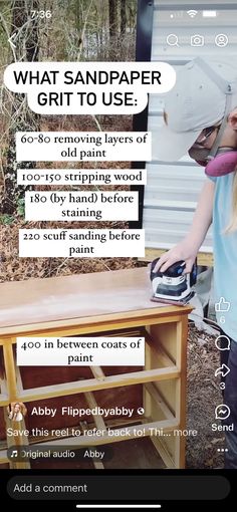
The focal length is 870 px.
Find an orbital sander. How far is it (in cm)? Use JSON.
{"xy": [173, 283], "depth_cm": 260.9}
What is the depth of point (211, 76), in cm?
240.3
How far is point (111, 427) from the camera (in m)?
2.681
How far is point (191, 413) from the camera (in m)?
2.688
